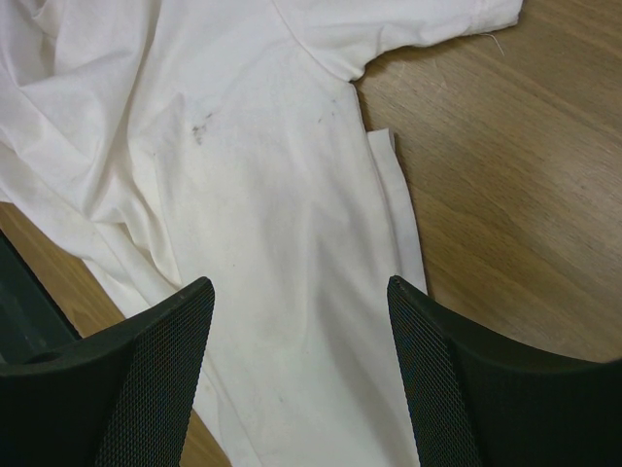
(1) Which way should a virtual pan shift the view, right or left, so that the white t-shirt near (x=185, y=141) drifts toward the edge?
Solution: right
(2) To reach the white t-shirt near (x=185, y=141) from the image centre, should the gripper move towards or away from the image's right edge?
Solution: away from
